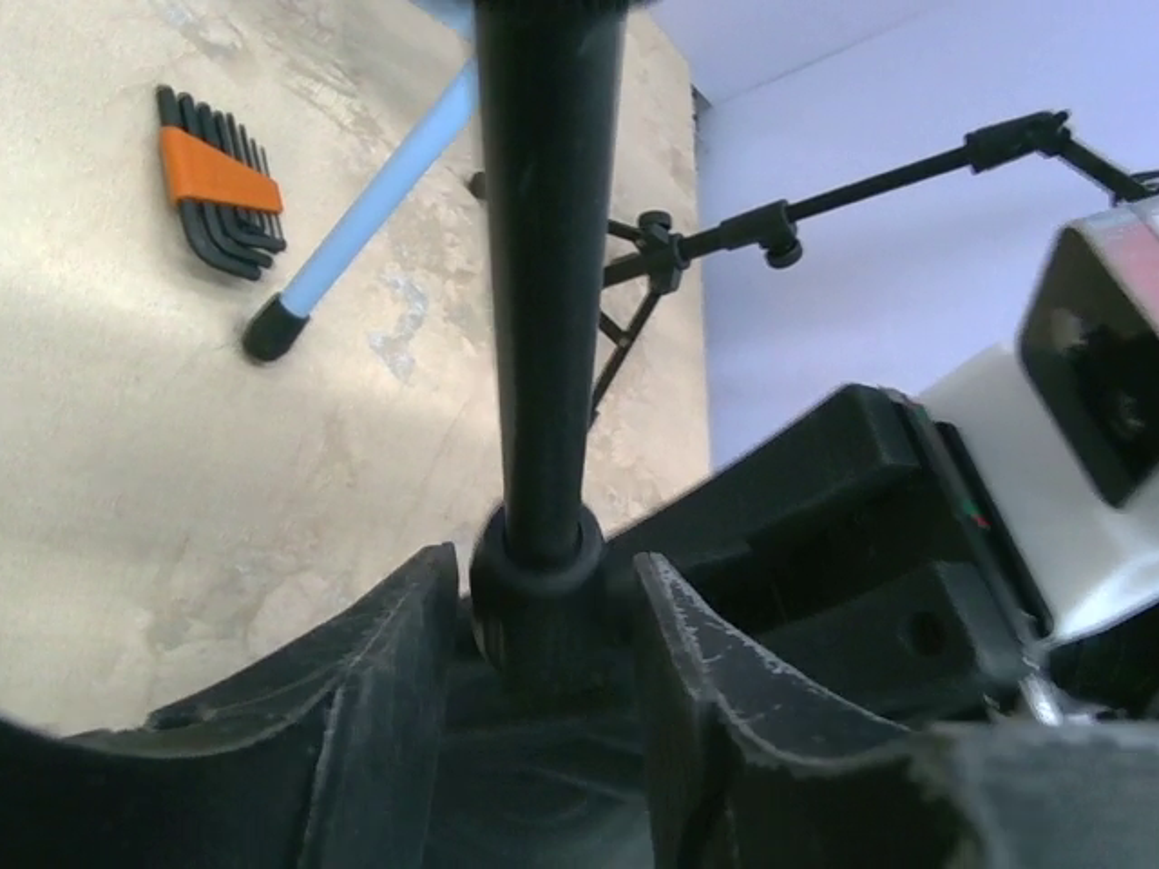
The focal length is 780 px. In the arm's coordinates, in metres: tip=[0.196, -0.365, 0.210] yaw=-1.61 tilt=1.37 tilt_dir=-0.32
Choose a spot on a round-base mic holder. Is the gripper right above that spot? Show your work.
Round-base mic holder: at (536, 605)
Spot straight below the gripper: (64, 641)
Gap right in the picture ≈ -0.018 m (as if seen from straight overhead; perspective puts the point's pixel right of the landing spot)
Gap up in the picture ≈ -0.011 m (as if seen from straight overhead; perspective puts the point's pixel above the landing spot)
Picture right, in the arm's axes = (cos(yaw), sin(yaw)) = (cos(-1.61), sin(-1.61)) = (-0.039, -0.999)
Picture up, in the arm's axes = (-sin(yaw), cos(yaw)) = (0.999, -0.039)
Move = gap right × picture right + gap up × picture up = -0.018 × (-0.039, -0.999) + (-0.011) × (0.999, -0.039) = (-0.010, 0.018) m
New position = tip + move = (0.196, -0.365) + (-0.010, 0.018) = (0.186, -0.347) m
Length of the move = √((-0.010)² + 0.018²) = 0.021 m
Lined up (within 0.02 m)? 0.021 ≥ 0.02, so no
